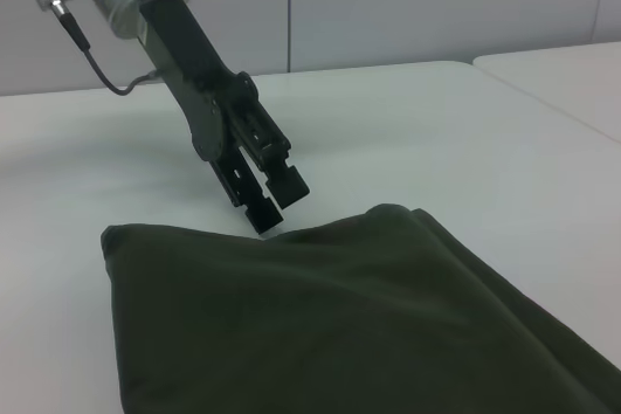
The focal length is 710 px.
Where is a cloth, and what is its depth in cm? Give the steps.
Position in the image: (356, 342)
Edges: (115, 337), (578, 337)
Apparent size = 578 - 115 = 463 px
True size ≈ 22.9 cm
Depth = focal length * true size / apparent size = 710 * 22.9 / 463 = 35.1 cm
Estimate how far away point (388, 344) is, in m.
0.35
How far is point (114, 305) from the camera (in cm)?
38.6
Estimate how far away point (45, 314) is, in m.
0.39
